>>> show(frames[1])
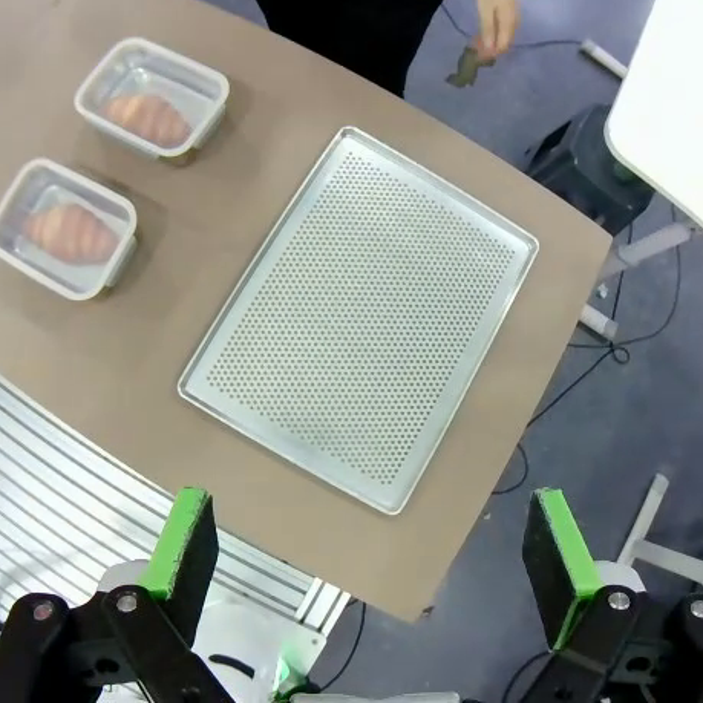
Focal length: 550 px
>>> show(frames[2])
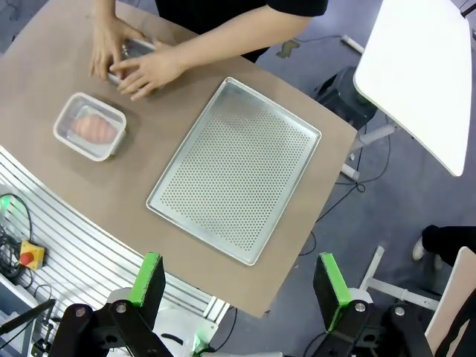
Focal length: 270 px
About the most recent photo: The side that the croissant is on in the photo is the left.
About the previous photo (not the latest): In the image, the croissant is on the left.
